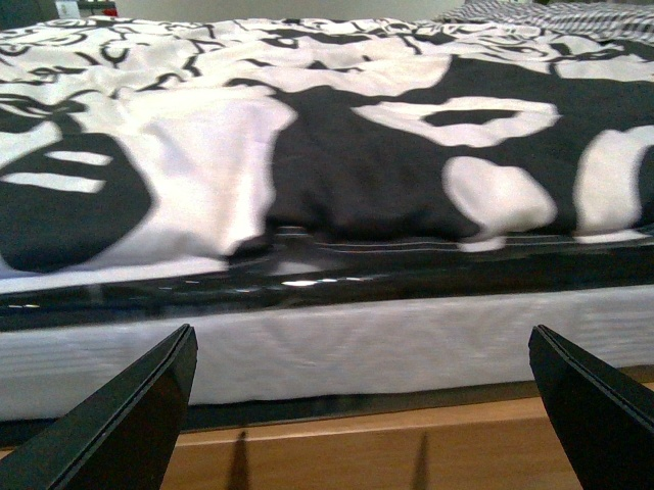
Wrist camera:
Operator: Tell me the distance from the viewpoint to pixel (79, 126). No need to be exact.
Robot: 225 millimetres.
Operator: Depth of the mattress @ (337, 348) from the viewer? No need to be exact.
Robot: 189 millimetres.
Operator: Who is nearer to the camera, pixel (77, 337) or pixel (565, 314)?
Robot: Pixel (77, 337).
Operator: Depth to pixel (192, 371), please. No need to be exact.
Robot: 99 millimetres.
Operator: Is distance camera to pixel (468, 245) smaller than 100 millimetres?
Robot: No.
Operator: From the camera, how far is pixel (362, 203)? No need to be exact.
Robot: 180 millimetres.
